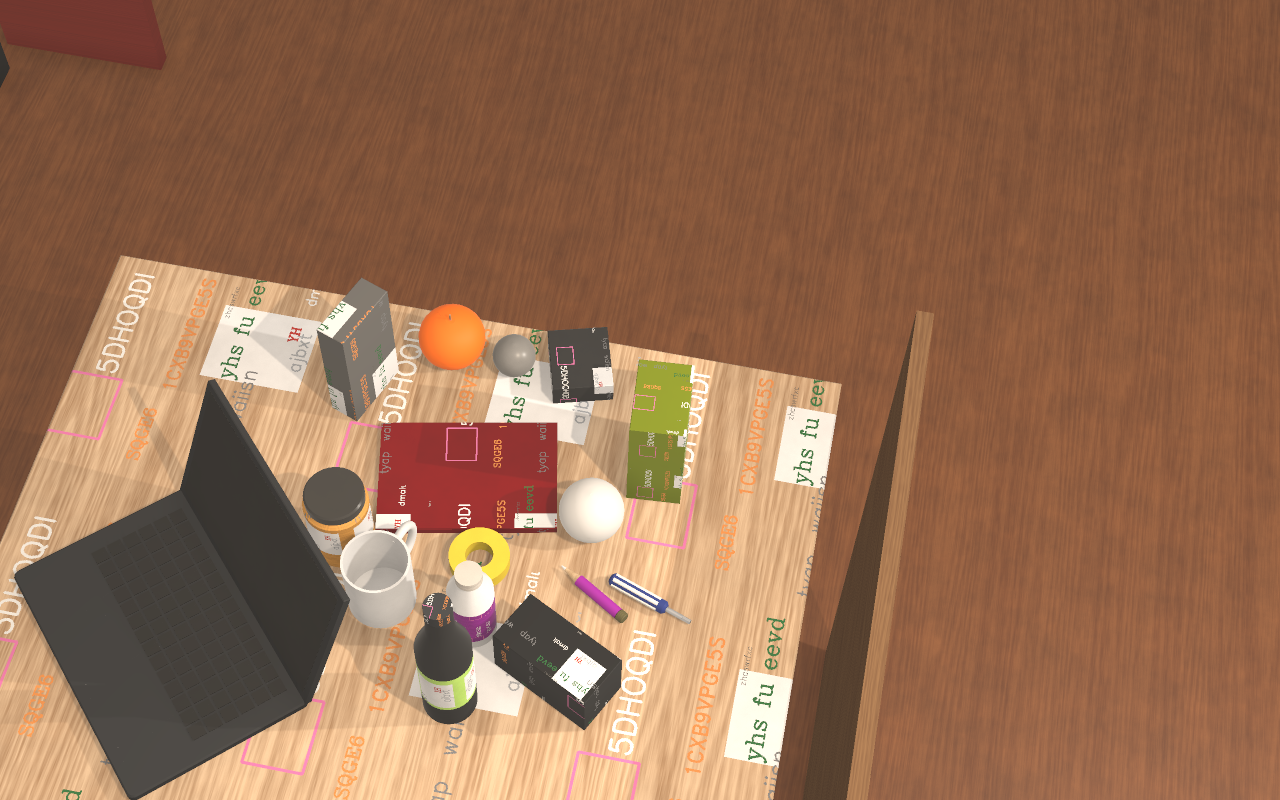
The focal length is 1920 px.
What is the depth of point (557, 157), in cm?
349.0
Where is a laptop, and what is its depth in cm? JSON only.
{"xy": [191, 612], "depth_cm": 212.8}
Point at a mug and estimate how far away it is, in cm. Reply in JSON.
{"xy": [380, 576], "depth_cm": 216.8}
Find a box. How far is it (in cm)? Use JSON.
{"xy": [580, 365], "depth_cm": 229.1}
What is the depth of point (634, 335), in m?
3.29
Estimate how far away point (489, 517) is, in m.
2.21
